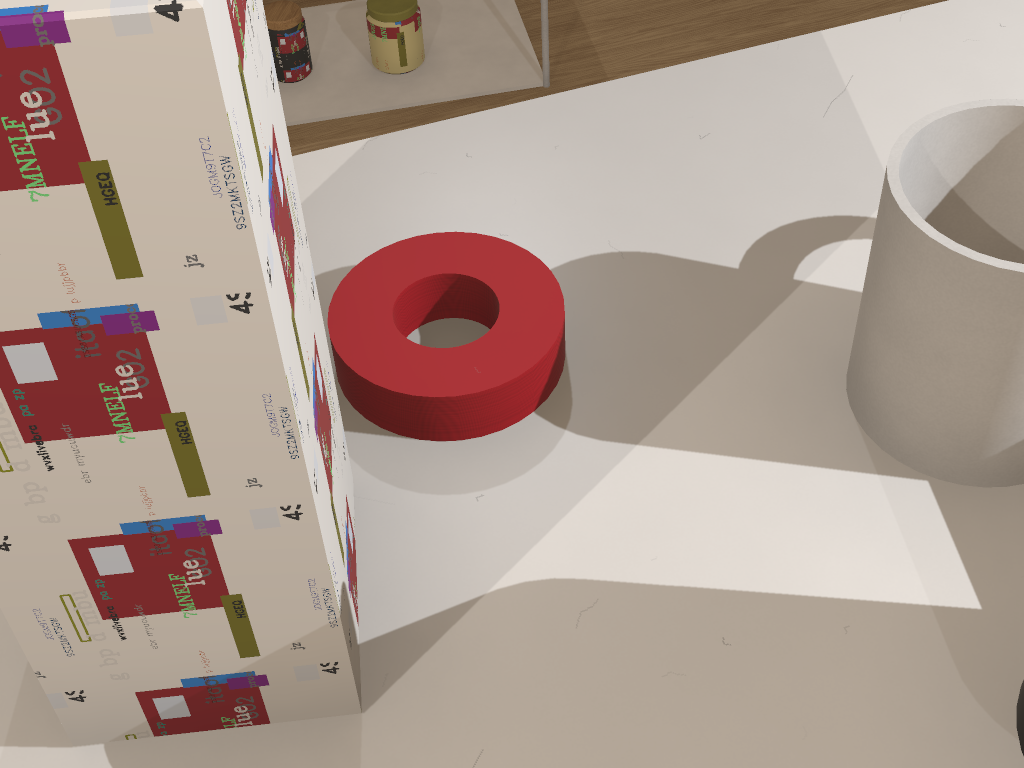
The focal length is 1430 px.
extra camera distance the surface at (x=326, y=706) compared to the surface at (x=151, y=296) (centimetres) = 10.2
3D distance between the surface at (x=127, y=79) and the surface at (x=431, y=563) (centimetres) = 19.7
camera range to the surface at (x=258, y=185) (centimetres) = 25.3
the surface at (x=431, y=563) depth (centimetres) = 38.5
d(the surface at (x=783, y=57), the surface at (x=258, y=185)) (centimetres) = 33.3
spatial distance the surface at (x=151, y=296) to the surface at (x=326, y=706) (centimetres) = 14.0
